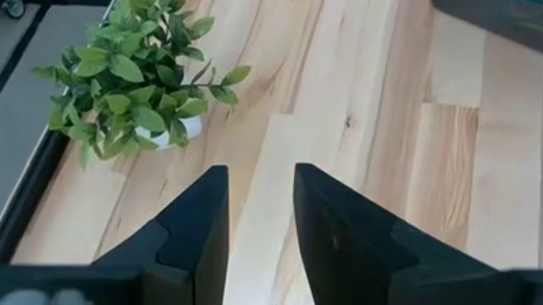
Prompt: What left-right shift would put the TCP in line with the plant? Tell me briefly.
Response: 0.085 m left to line up with the plant.

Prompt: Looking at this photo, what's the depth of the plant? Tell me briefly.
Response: 0.312 m.

